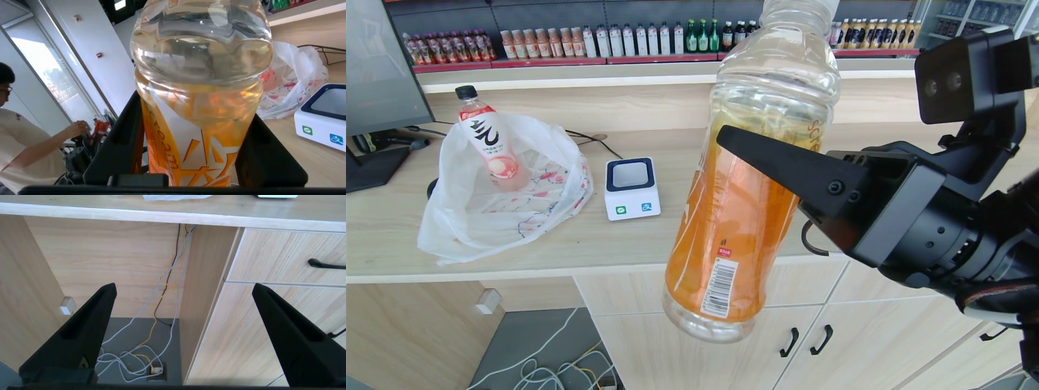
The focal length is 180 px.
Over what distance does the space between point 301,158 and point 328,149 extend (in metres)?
0.047

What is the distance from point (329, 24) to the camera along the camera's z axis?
60.2 centimetres

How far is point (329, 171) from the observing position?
28.5 centimetres

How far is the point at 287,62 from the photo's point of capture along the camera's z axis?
55.3 centimetres

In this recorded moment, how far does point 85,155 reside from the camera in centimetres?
48.2

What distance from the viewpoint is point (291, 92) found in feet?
1.505

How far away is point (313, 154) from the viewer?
1.055ft

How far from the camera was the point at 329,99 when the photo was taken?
332mm

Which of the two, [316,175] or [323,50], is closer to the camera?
[316,175]

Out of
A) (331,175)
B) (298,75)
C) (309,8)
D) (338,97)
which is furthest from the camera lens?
(309,8)

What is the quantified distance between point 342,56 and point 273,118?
0.351 meters

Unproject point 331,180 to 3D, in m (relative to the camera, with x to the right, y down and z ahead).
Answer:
(0.249, 0.130, 0.273)

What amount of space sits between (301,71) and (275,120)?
15.5cm

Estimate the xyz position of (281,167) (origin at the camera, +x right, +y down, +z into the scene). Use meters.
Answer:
(0.044, 0.028, 0.069)

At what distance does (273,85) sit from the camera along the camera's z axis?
58.2 centimetres

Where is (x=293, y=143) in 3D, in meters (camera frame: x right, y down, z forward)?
(0.251, 0.096, 0.360)

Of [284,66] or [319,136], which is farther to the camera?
[284,66]

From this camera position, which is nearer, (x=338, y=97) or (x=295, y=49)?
(x=338, y=97)

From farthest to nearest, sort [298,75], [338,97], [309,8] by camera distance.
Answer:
[309,8] > [298,75] > [338,97]

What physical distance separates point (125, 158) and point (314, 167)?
36.2cm

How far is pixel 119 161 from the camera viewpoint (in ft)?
0.234

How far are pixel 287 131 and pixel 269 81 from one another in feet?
0.764

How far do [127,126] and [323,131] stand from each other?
36.5 cm
